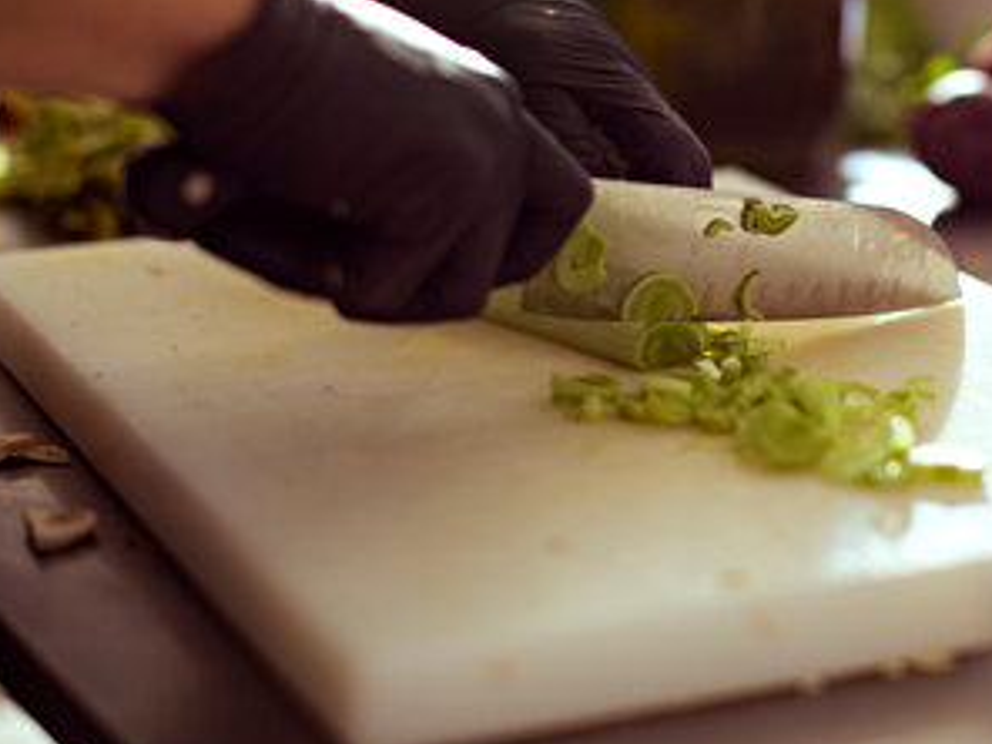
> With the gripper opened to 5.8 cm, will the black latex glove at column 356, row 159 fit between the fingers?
nope
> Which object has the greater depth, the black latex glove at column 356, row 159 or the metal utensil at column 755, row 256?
the metal utensil
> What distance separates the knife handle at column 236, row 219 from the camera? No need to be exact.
106 cm
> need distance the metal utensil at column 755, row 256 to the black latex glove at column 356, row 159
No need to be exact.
23 cm
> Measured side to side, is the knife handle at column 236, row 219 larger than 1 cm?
yep
